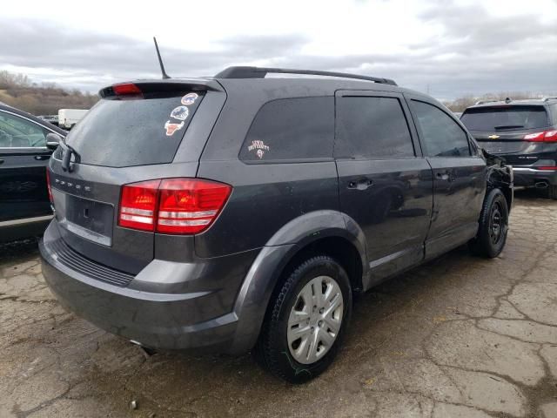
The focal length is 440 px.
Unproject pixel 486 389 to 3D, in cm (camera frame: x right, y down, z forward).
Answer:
(114, 99, 242)

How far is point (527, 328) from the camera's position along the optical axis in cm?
310

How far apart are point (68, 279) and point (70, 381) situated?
0.66 metres

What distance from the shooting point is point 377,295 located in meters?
3.69

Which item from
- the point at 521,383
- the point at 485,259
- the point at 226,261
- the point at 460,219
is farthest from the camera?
the point at 485,259

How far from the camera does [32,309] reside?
344 cm

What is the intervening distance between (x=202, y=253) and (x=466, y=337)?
6.68 feet

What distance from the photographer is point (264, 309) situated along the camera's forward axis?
2160 mm

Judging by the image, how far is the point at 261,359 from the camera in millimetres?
2354

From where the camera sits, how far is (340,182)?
2.54 m

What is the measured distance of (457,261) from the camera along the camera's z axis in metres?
4.55

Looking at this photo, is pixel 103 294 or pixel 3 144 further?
pixel 3 144

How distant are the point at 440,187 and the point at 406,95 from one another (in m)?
0.76

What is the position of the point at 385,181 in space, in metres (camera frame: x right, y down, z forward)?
(0.70, -0.18, 2.85)

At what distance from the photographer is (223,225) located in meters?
1.98

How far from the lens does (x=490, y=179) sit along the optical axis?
444 centimetres

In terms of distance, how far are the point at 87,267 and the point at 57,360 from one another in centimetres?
90

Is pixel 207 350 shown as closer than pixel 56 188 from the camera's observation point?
Yes

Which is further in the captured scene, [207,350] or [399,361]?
[399,361]

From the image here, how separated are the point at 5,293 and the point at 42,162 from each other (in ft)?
4.54

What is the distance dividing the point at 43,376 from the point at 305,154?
2.00 m

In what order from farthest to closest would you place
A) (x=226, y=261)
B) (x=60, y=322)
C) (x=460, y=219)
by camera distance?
(x=460, y=219) → (x=60, y=322) → (x=226, y=261)

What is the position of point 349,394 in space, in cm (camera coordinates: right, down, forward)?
(39, 101, 240)
